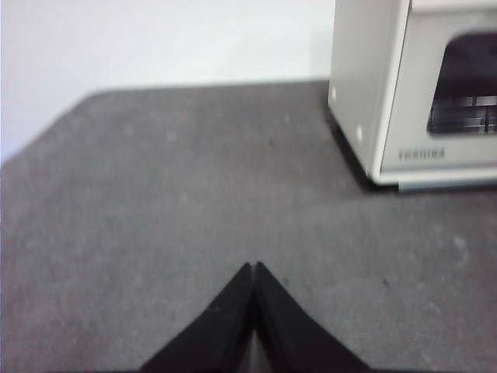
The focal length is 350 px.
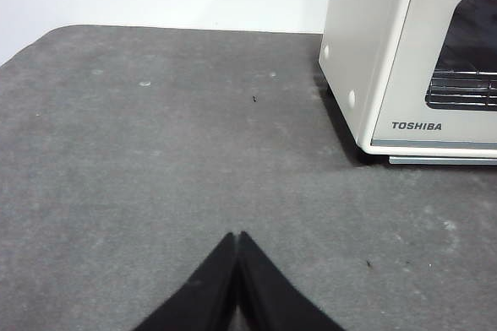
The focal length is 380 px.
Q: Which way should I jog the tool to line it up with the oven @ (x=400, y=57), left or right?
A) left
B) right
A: B
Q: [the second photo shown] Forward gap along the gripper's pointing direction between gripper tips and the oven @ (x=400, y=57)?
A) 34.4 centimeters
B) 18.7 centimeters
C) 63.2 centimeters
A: B
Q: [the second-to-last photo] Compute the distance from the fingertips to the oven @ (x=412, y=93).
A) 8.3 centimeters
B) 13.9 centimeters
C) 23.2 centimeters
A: C
